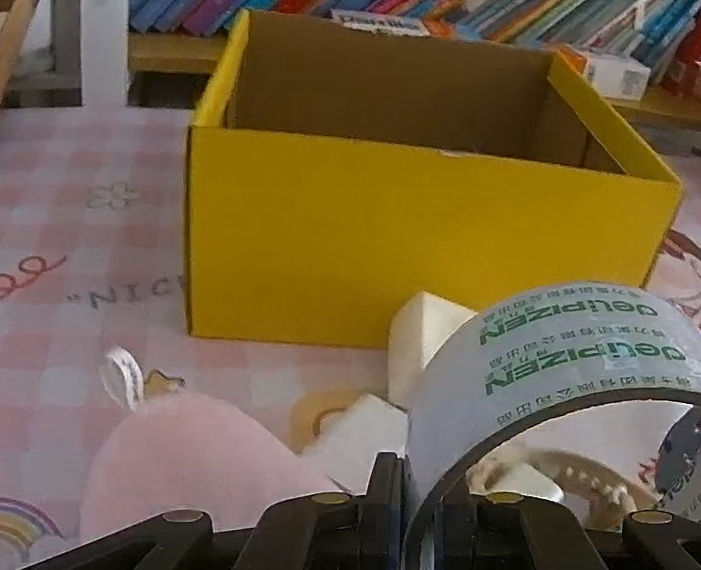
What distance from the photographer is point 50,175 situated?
463 mm

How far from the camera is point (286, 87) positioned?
1.581 feet

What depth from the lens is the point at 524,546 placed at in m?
0.088

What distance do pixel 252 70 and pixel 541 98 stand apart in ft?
0.711

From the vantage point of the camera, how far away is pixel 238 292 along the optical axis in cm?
33.2

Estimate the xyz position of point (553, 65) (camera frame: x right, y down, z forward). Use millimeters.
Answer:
(149, -166, 474)

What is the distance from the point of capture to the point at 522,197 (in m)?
0.304

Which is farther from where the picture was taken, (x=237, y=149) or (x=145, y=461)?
(x=237, y=149)

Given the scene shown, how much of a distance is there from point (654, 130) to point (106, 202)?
22.27 inches

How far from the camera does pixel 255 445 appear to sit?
0.664 feet

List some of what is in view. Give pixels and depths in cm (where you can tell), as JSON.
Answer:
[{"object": "yellow box", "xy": [424, 239], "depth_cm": 31.7}, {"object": "pink plush", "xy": [187, 467], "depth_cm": 18.3}, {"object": "tape roll", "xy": [592, 403]}]

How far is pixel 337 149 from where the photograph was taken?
287 millimetres

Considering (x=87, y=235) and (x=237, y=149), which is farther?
(x=87, y=235)

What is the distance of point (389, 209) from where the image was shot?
1.003 feet

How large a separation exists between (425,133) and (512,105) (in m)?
0.070

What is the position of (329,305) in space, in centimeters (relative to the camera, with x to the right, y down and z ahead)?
(-1.1, 1.0, 33.9)

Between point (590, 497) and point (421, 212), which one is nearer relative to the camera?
point (590, 497)

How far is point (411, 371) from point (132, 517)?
158 millimetres
